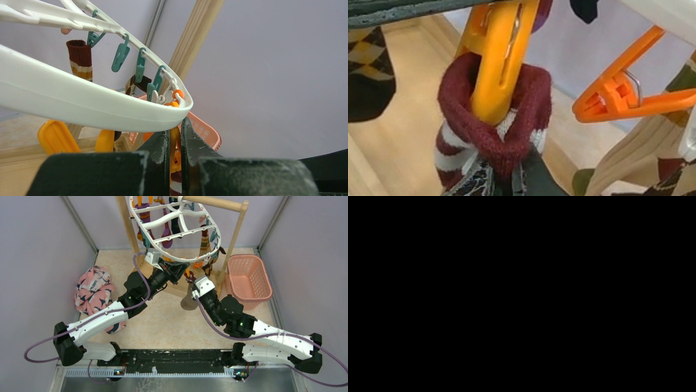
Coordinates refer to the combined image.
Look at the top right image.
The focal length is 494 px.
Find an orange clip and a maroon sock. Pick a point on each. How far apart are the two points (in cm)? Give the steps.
Orange clip: at (498, 58), depth ≈ 14.7 cm
Maroon sock: at (527, 101), depth ≈ 14.5 cm
Offset across the image ≈ 1.5 cm
Depth offset = 14.7 - 14.5 = 0.2 cm
Total distance = sqrt(offset across the image^2 + depth offset^2) = sqrt(1.5^2 + 0.2^2) = 1.5 cm
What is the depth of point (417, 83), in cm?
67.4
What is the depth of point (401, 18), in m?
0.131
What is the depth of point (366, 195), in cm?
49.2
